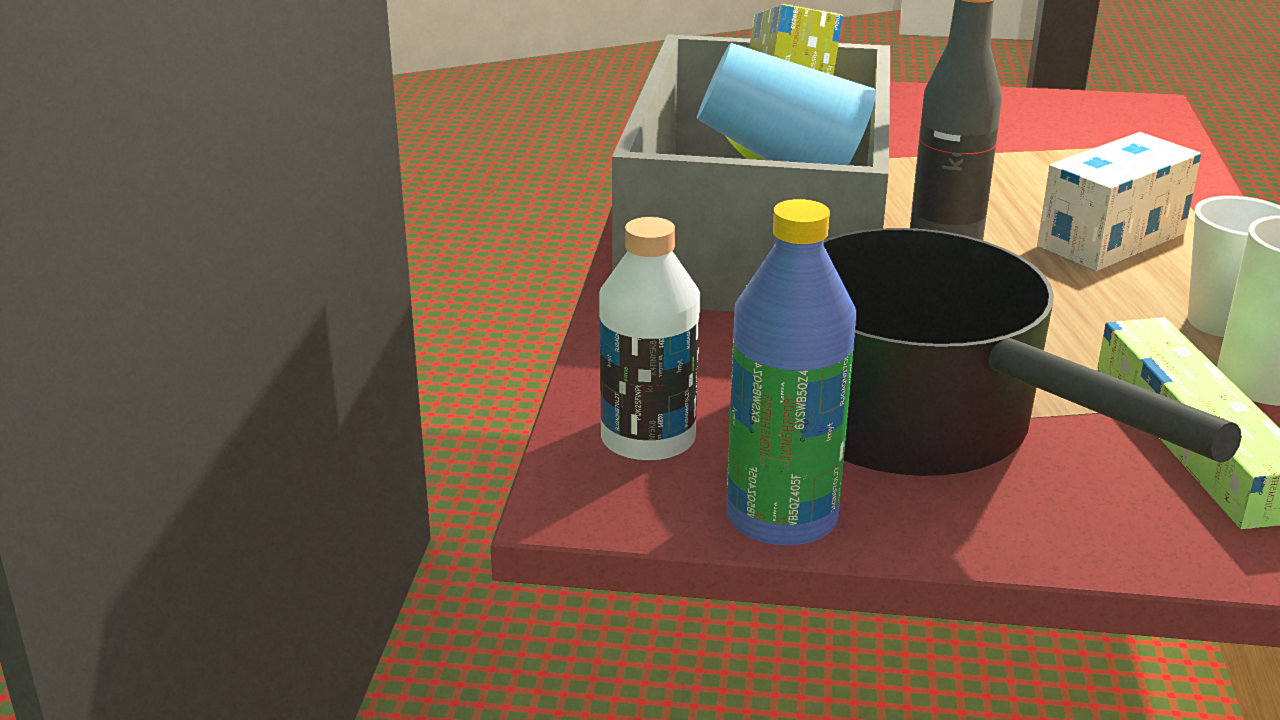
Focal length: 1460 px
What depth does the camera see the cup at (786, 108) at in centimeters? about 107.5 cm
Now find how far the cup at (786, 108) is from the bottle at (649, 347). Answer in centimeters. about 27.4 cm
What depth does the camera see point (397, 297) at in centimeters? about 174.2 cm
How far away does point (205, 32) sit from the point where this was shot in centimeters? about 114.7 cm
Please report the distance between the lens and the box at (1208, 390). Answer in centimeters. about 93.9 cm
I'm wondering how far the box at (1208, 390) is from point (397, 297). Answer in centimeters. about 104.1 cm
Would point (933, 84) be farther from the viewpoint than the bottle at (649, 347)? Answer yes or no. yes
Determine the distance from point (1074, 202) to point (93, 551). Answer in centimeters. about 79.1 cm
